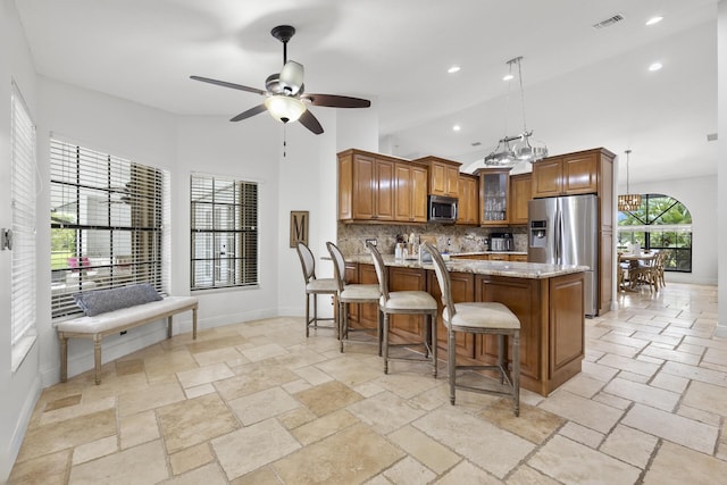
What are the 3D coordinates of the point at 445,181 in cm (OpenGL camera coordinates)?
(133, 99, -553)

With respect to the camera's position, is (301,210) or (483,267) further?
(301,210)

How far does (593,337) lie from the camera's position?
3.87m

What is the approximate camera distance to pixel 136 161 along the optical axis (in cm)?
373

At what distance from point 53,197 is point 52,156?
0.35 meters

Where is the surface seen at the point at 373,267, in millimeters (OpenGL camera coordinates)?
(111, -288, -3936)

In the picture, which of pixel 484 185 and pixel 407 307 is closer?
pixel 407 307

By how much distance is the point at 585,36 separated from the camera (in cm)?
340

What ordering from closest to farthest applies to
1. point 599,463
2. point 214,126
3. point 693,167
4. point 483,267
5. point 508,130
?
1. point 599,463
2. point 483,267
3. point 214,126
4. point 508,130
5. point 693,167

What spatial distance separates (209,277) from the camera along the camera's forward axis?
4.56 m

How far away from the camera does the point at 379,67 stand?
368 centimetres

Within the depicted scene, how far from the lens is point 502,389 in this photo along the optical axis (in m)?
2.56

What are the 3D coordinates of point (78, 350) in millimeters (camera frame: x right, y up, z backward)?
(-2547, -966, -3053)

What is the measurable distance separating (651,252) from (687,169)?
2.20m

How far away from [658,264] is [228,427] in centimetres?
920

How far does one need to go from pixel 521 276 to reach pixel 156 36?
11.1 feet

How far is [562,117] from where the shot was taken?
5.67 metres

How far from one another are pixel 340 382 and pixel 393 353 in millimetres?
784

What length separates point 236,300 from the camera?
15.3 feet

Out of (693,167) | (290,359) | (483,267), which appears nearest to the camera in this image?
(483,267)

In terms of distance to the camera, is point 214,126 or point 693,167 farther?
point 693,167

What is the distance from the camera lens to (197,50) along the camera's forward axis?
119 inches

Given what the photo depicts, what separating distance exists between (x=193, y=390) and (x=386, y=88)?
12.5 ft
